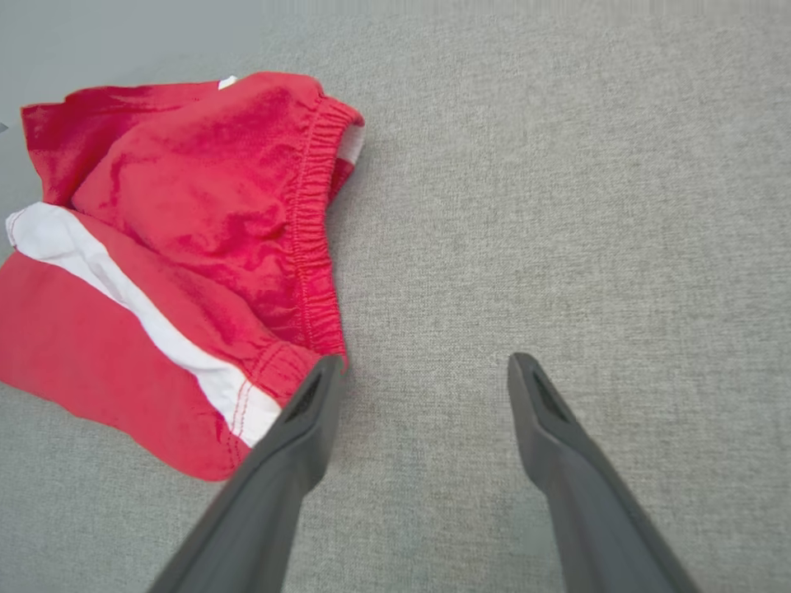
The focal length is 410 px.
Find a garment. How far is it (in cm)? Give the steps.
Position in the image: (162, 248)
Endpoints: (120, 430), (235, 79)
Apparent size = √((235 − 120)² + (430 − 79)²) = 369 px
Physical size ≈ 18.8 cm
Distance from the camera = focal length × physical size ÷ apparent size = 410 × 18.8 ÷ 369 = 20.9 cm
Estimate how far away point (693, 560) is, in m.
0.119
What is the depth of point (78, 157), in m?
0.263
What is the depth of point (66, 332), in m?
0.219
